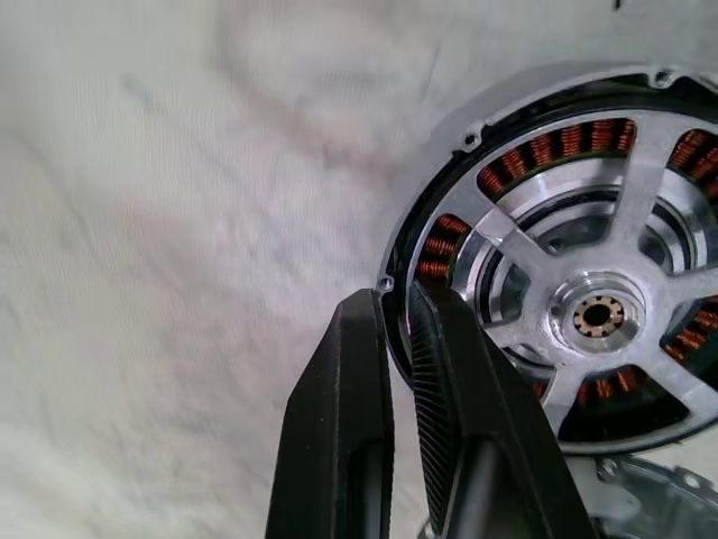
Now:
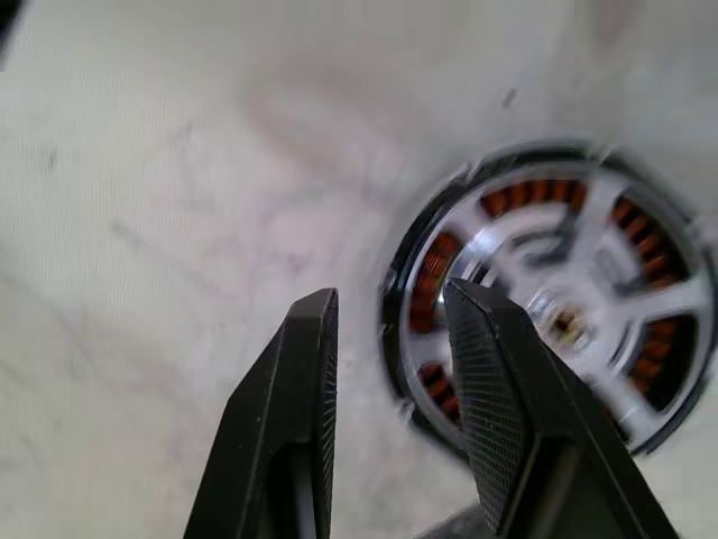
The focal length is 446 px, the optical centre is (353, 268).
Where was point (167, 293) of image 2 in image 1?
[182, 140]
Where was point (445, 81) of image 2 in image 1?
out of view
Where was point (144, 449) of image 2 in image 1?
[137, 314]
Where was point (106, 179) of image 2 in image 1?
out of view
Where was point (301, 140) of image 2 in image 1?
out of view
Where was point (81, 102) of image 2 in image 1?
out of view
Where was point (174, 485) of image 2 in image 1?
[166, 357]
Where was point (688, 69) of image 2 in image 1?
out of view
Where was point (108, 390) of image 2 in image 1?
[103, 242]
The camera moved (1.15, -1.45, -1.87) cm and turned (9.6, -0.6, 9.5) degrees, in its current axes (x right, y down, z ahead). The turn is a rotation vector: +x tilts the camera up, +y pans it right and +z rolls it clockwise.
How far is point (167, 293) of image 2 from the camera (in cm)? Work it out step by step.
Same point in image 1: (182, 140)
Lens distortion: small
Without the rotation = (182, 140) rotated by (-9.6, 0.6, -9.5) degrees = (180, 246)
Disparity in y = 246 - 293 = -47 px
Pixels from centre = 246 - 268 = -22 px
Depth = (focal length × move down - pixels from centre × move ahead) / disparity = (446 × (-1.45) - (-22) × (-1.87)) / (-47) = (-646.7 - 41.14) / (-47) = -687.84 / (-47) = 14.6 cm
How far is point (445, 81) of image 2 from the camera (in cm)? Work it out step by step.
Same point in image 1: out of view, so can't triangulate
Depth ≈ 13.8 cm
